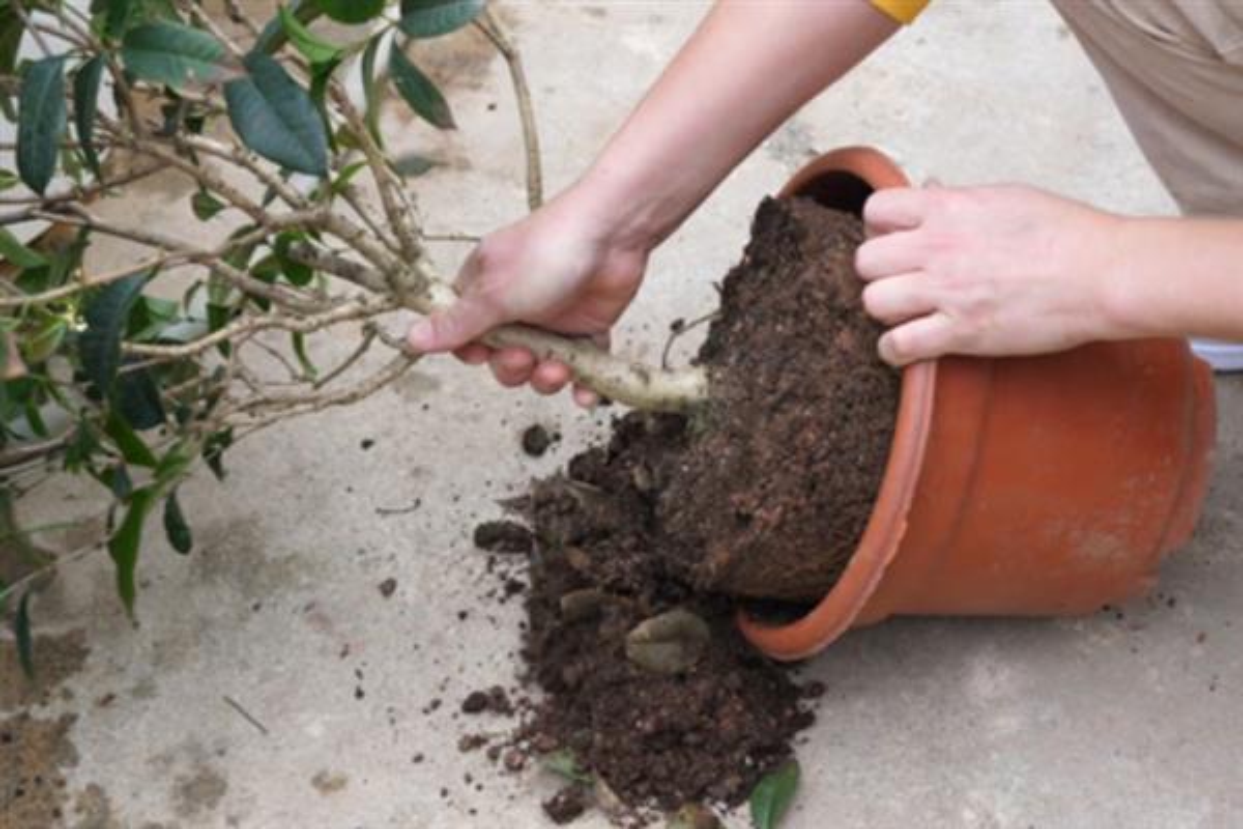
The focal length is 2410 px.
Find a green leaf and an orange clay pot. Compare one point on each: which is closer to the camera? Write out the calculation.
Green leaf: at (40, 123), depth ≈ 111.4 cm
Orange clay pot: at (1014, 471), depth ≈ 123.9 cm
Depths: 111.4 < 123.9
Closer: green leaf
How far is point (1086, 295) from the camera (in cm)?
117.0
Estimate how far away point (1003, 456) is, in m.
1.23
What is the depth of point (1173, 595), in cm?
140.2
